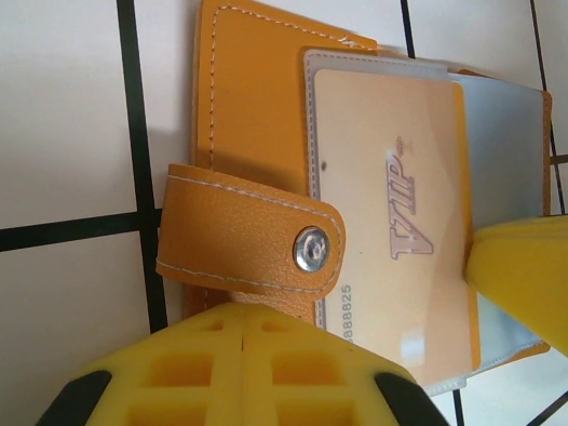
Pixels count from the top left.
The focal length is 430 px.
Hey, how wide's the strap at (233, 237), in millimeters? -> About 20mm.
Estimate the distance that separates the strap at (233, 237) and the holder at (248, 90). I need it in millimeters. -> It comes to 38mm.
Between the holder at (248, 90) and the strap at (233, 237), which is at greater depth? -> The holder lies farther out.
